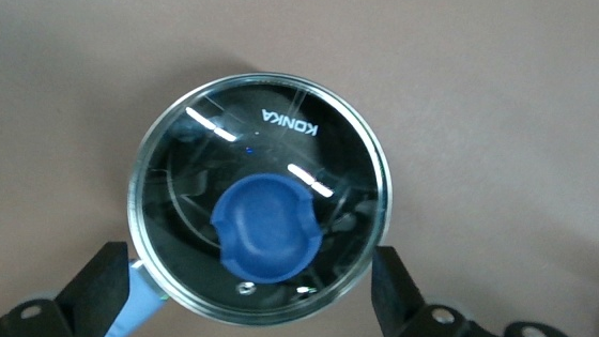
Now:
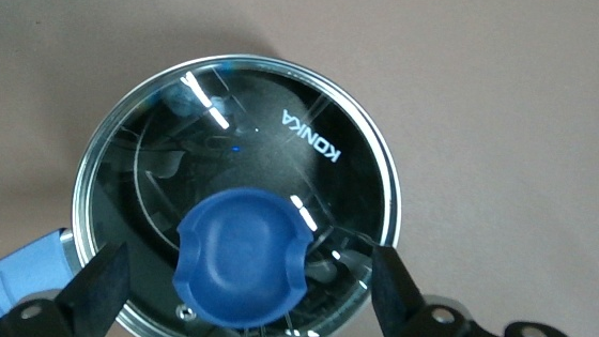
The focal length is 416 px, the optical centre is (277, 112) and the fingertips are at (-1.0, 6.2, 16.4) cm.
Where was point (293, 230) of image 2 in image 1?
[295, 195]
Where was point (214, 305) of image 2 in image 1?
[259, 269]
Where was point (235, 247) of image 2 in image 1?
[260, 223]
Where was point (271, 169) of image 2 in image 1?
[280, 160]
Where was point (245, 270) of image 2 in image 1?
[273, 237]
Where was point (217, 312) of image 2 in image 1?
[263, 274]
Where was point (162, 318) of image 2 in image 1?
[232, 303]
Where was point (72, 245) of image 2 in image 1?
[144, 270]
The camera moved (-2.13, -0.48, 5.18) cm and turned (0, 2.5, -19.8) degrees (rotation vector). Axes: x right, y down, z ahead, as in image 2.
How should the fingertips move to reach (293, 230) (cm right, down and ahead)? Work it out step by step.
Match in image 1: (295, 195)
Lens distortion: small
With the camera's turn undone = (295, 195) rotated by (0, -2.5, 19.8) degrees = (248, 193)
Parallax in x = 248 - 293 = -45 px
Pixels from centre = 248 - 277 = -29 px
Depth = (focal length × move right - pixels from centre × move ahead) / parallax = (416 × (-2.13) - (-29) × 5.18) / (-45) = (-886.08 - (-150.22)) / (-45) = -735.86 / (-45) = 16.4 cm
Right of the camera = (x - centre x) × depth / focal length = (293 - 277) × 16.4 / 416 = 0.6 cm
Down from the camera = (y - centre y) × depth / focal length = (230 - 112) × 16.4 / 416 = 4.7 cm
From the fingertips = (right, down, depth) - fingertips = (0.6, 4.7, 16.4) - (-1.0, 6.2, 16.4) = (1.6, -1.5, 0.0) cm
Between the fingers? maybe
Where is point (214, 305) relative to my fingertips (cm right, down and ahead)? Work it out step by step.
Match in image 1: (259, 269)
Lens distortion: small
With the camera's turn undone = (259, 269) rotated by (0, -2.5, 19.8) degrees = (189, 251)
Parallax in y = 251 - 305 = -54 px
Pixels from centre = 251 - 112 = 139 px
Depth = (focal length × move down - pixels from centre × move ahead) / parallax = (416 × (-0.48) - 139 × 5.18) / (-54) = (-199.68 - 720.02) / (-54) = -919.7 / (-54) = 17.0 cm
Right of the camera = (x - centre x) × depth / focal length = (214 - 277) × 17.0 / 416 = -2.6 cm
Down from the camera = (y - centre y) × depth / focal length = (305 - 112) × 17.0 / 416 = 7.9 cm
From the fingertips = (right, down, depth) - fingertips = (-2.6, 7.9, 17.0) - (-1.0, 6.2, 16.4) = (-1.6, 1.7, 0.6) cm
Between the fingers? maybe
